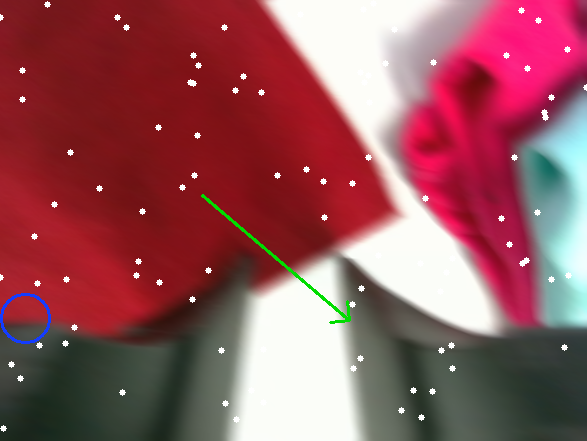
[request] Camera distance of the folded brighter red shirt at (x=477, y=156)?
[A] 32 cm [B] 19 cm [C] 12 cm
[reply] [C]
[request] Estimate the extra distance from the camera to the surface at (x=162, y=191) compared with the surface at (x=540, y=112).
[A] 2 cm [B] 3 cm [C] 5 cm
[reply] [B]
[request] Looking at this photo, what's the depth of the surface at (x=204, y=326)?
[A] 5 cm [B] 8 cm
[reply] [B]
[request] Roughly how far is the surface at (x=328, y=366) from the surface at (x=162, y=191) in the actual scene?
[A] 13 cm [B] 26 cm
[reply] [A]
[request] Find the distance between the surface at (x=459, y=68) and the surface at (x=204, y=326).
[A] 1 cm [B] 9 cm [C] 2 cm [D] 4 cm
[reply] [B]
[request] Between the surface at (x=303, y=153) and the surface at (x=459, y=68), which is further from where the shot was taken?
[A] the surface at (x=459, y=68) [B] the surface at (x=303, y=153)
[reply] [B]
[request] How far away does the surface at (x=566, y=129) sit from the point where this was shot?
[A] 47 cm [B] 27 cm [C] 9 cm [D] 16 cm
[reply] [C]
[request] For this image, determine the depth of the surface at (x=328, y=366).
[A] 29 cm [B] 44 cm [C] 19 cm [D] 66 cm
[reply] [C]
